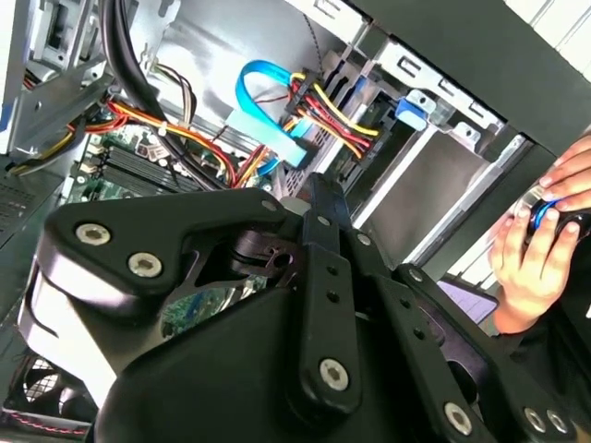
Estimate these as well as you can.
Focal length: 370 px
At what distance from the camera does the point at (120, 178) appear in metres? about 0.339 m
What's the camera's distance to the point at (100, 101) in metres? about 0.290 m
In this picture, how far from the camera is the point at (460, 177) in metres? about 0.248 m
